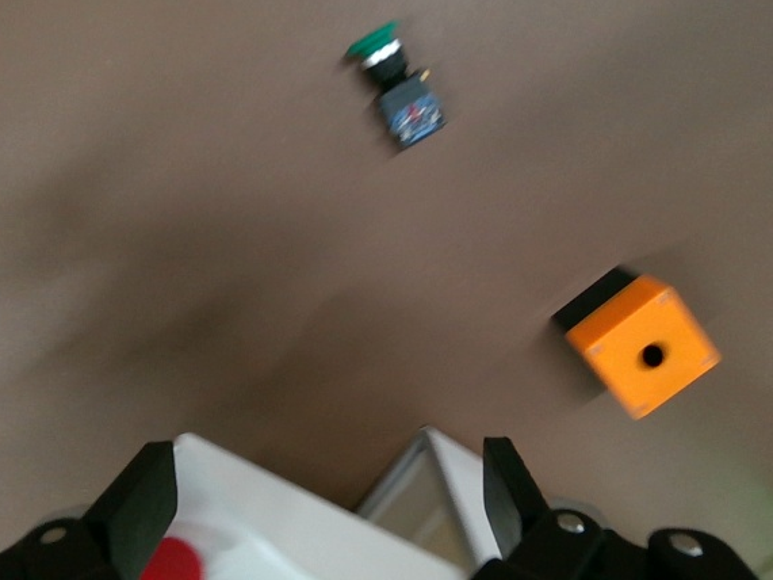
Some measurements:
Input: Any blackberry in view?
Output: no
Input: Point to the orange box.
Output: 639,343
